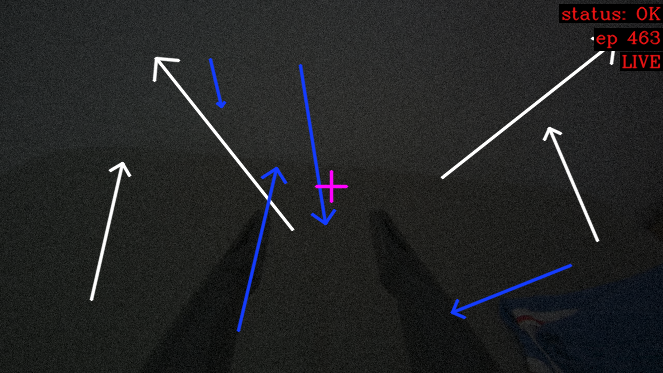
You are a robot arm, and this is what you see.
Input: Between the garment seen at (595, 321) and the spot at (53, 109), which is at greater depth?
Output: spot at (53, 109)
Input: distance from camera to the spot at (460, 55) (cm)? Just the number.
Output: 46.9
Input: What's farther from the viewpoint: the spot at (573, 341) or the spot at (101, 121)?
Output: spot at (101, 121)
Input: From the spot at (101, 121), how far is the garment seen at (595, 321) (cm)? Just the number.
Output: 81.9
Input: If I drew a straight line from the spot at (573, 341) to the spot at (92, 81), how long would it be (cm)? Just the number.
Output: 78.3
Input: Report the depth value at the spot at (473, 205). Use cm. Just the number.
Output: 38.8
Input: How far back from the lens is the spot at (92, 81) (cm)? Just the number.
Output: 46.4
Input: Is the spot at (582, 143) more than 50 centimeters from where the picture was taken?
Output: Yes
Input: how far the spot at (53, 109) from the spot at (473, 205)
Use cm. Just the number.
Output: 80.4
